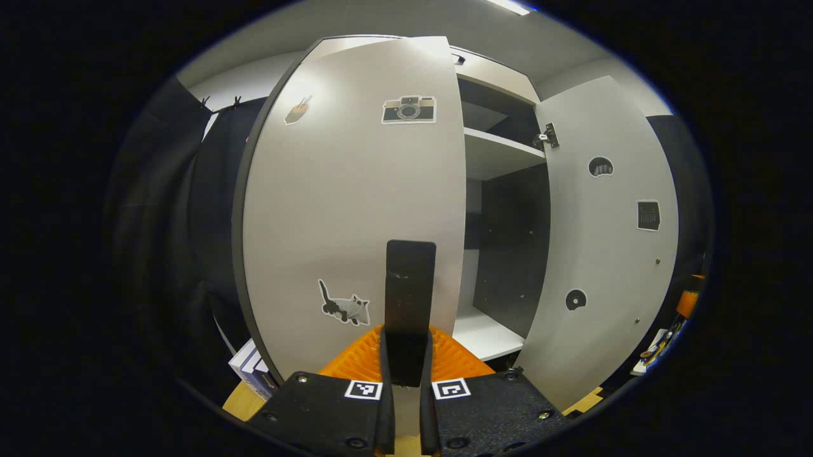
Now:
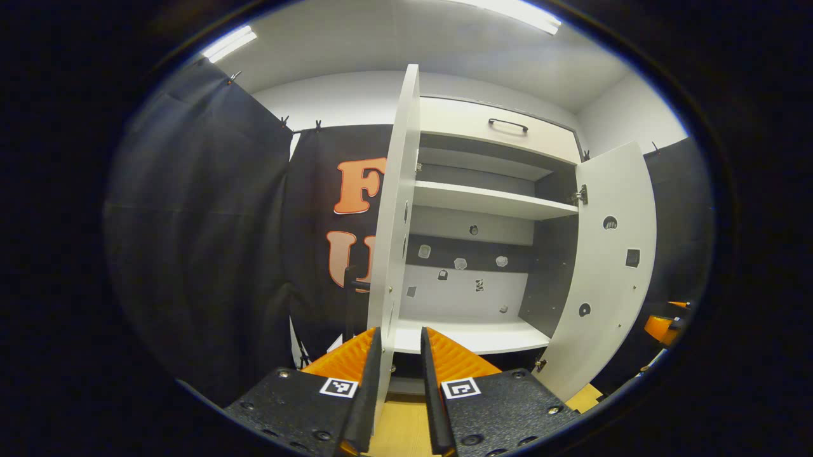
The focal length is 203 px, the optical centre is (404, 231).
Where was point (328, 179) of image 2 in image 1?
[237, 155]
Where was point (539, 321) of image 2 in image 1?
[505, 314]
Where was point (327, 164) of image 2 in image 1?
[236, 138]
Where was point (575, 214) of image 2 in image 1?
[542, 163]
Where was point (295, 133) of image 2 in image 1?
[213, 113]
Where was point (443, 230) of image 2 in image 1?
hidden
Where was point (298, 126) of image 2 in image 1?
[217, 106]
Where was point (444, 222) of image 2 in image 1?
hidden
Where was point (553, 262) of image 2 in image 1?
[514, 232]
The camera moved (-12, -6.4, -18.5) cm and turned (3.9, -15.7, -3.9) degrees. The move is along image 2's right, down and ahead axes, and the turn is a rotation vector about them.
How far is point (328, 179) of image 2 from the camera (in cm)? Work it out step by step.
Same point in image 1: (237, 155)
Lens distortion: too large to triangulate
Depth by eye ≈ 97.2 cm
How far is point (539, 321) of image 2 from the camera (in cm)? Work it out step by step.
Same point in image 1: (505, 314)
Lens distortion: too large to triangulate
Depth by eye ≈ 52.4 cm
